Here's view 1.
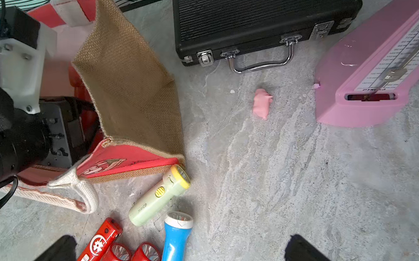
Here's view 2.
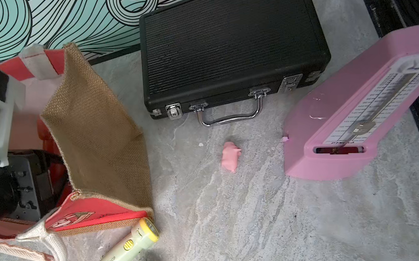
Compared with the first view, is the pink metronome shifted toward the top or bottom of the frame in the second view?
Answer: Bottom
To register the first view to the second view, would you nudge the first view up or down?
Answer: Down
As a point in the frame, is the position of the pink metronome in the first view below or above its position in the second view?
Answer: Above
